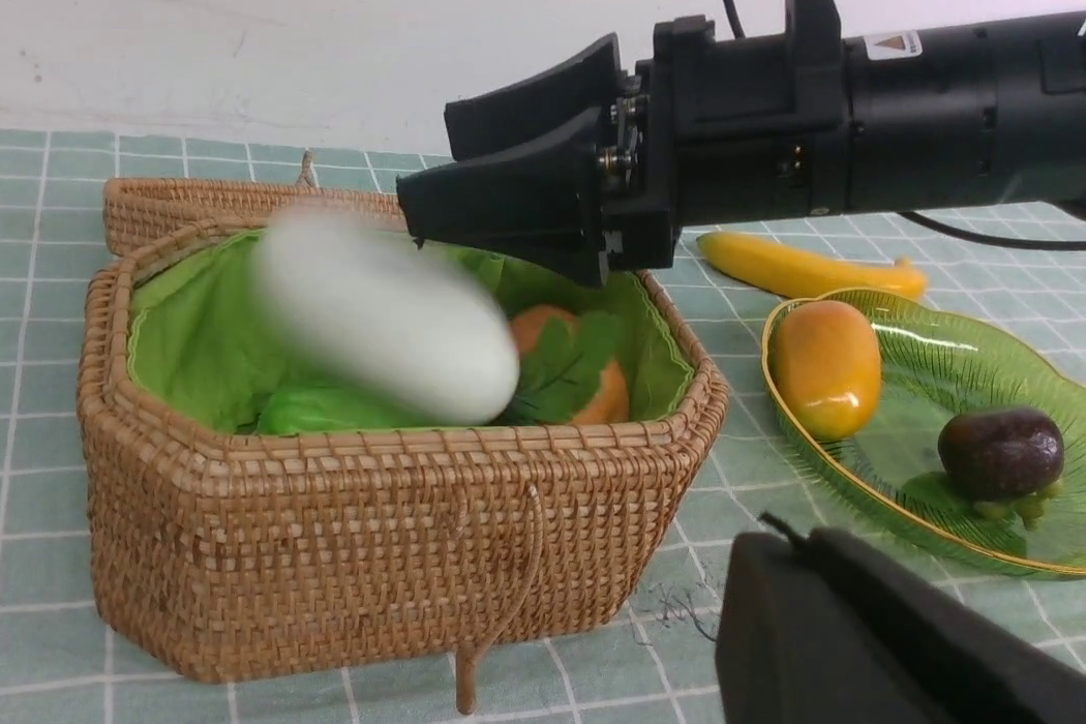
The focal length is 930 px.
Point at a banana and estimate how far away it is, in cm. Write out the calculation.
Location: (793, 272)
Endpoints: (701, 255), (925, 290)
Size in pixels = √((925 - 701)² + (290 - 255)²) = 227 px
Actual size ≈ 16.4 cm
Depth = focal length × actual size / size in pixels = 930 × 16.4 / 227 = 67.2 cm
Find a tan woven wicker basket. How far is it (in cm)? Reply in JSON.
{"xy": [315, 551], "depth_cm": 33.7}
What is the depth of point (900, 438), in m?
0.587
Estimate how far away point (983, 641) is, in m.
0.087
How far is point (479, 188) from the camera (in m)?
0.319
